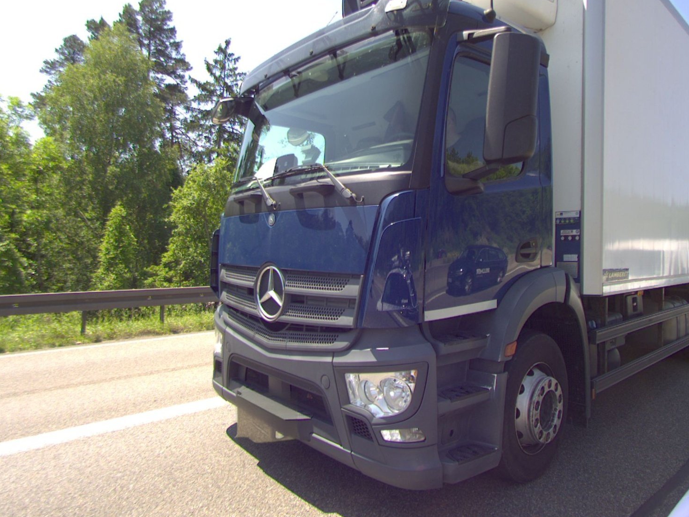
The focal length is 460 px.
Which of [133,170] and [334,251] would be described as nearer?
[334,251]

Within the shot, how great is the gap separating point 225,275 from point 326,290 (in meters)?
1.21

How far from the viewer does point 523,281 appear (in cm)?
300

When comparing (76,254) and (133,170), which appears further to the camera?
(76,254)

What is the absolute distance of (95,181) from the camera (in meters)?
24.2

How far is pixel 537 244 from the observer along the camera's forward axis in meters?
3.24

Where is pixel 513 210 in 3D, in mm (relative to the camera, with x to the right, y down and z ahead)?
(1058, -289, 2903)

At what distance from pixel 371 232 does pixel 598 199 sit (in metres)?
2.05

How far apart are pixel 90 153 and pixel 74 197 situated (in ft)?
8.65

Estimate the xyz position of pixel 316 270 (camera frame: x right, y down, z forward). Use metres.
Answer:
(-0.18, 0.07, 2.95)

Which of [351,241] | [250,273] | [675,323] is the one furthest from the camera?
[675,323]

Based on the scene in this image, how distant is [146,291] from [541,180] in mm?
7211

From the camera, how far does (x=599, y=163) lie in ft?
11.6

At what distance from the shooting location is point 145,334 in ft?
27.8

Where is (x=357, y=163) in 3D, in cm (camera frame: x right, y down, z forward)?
(8, -55, 279)

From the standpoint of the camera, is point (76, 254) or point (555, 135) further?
point (76, 254)

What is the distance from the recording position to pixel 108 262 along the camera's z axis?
18.7 m

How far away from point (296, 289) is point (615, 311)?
2.91m

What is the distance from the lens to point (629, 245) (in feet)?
12.6

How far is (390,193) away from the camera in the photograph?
2535 millimetres

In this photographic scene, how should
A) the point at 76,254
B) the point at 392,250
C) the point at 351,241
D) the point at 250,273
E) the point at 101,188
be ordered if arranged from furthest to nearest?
the point at 76,254, the point at 101,188, the point at 250,273, the point at 351,241, the point at 392,250

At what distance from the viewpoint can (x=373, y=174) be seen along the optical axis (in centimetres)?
264

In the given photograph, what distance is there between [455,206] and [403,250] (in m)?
0.40
